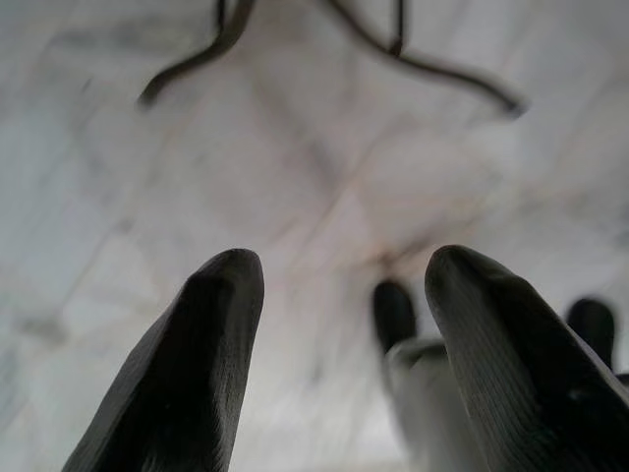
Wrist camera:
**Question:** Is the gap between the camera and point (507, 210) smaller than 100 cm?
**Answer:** yes

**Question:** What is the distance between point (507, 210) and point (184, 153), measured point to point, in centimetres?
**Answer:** 60.0

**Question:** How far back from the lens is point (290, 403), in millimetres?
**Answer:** 661

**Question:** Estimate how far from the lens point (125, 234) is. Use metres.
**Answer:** 0.782

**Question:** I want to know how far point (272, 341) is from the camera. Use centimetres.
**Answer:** 67.2

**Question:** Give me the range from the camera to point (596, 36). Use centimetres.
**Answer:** 76.0

